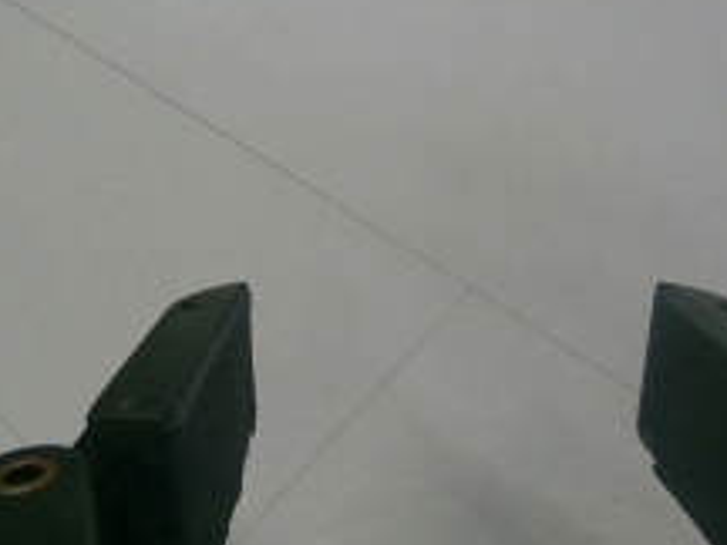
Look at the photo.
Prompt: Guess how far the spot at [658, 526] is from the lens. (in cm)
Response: Estimated at 13.6 centimetres.

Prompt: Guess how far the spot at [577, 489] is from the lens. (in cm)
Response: Estimated at 14.2 centimetres.

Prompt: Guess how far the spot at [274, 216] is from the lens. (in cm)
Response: Estimated at 19.3 centimetres.

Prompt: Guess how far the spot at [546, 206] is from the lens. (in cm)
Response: Estimated at 18.4 centimetres.

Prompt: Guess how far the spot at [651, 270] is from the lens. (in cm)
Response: Estimated at 16.9 centimetres.

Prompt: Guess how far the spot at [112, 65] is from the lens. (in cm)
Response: Estimated at 23.7 centimetres.

